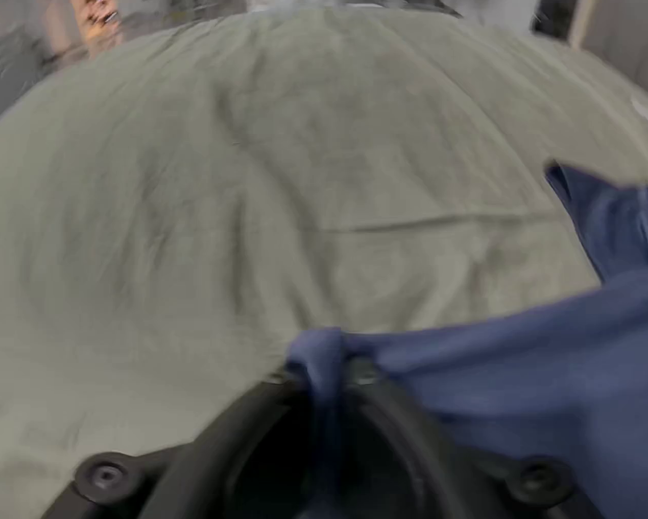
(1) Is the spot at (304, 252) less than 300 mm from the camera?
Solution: Yes.
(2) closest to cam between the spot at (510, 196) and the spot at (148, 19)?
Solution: It's the spot at (510, 196).
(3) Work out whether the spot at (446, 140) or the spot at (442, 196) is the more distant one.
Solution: The spot at (446, 140) is deeper.
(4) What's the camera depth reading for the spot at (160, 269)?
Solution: Its depth is about 136 mm.
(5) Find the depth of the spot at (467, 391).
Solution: The camera is 98 mm from the spot at (467, 391).
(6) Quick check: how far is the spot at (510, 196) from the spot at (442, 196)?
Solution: 51 mm
